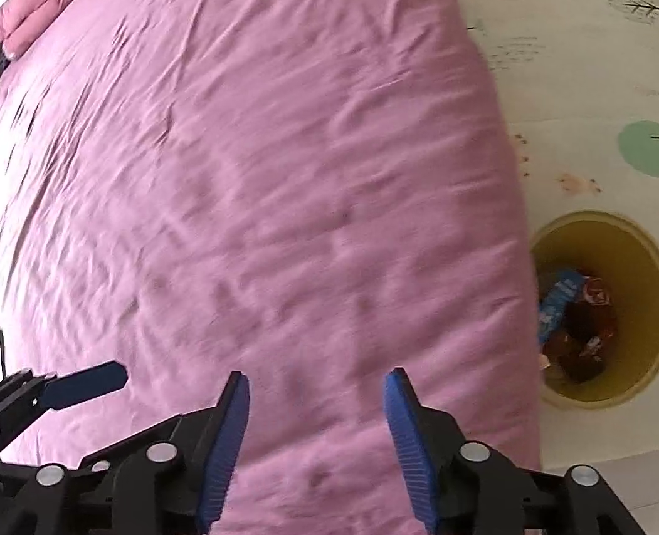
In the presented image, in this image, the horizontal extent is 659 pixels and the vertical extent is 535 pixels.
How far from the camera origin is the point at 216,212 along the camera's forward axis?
1.238ft

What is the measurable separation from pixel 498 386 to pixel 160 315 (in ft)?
1.074

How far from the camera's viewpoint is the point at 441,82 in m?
0.325

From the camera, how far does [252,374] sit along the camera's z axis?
31.7 centimetres

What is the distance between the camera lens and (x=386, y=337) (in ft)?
0.940

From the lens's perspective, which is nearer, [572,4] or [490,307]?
[490,307]

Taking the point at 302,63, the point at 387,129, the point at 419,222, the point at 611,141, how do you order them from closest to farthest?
the point at 419,222 < the point at 387,129 < the point at 302,63 < the point at 611,141

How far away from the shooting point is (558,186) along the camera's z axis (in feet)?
2.374

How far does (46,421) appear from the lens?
44.2 cm

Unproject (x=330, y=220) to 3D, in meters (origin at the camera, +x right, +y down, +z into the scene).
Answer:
(0.001, -0.040, 0.327)

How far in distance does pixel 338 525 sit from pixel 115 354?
0.312m

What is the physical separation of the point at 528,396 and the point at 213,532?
29.9 centimetres

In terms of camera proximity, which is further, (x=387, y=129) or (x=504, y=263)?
(x=387, y=129)

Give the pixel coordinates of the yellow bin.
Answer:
[656, 301]

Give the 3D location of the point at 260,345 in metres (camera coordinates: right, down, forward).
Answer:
(-0.059, 0.067, 0.322)

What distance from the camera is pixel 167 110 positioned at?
458 mm

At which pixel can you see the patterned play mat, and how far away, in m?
(599, 69), 0.719 m

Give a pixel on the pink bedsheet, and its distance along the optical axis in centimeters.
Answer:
[224, 163], 39.0 centimeters

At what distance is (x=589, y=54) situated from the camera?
28.97 inches

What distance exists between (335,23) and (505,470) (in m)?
0.455
